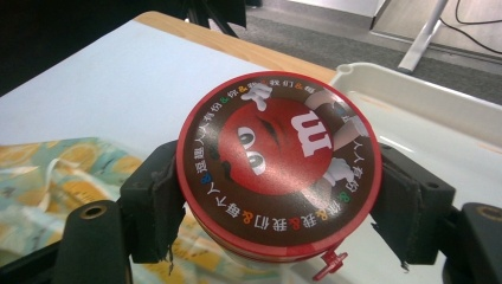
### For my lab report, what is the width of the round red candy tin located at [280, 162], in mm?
61

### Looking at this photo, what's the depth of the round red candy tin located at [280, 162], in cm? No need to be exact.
8

